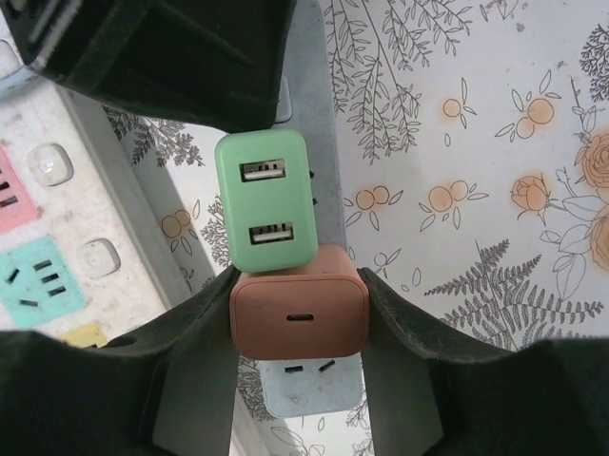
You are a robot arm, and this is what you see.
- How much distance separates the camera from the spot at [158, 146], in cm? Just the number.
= 17.8
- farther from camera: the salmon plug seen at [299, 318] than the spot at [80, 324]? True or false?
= false
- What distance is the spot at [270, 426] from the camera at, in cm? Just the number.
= 20.8
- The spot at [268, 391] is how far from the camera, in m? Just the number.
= 0.149
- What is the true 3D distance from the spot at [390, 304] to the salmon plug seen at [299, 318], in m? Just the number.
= 0.029
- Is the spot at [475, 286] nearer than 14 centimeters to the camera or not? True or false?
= false
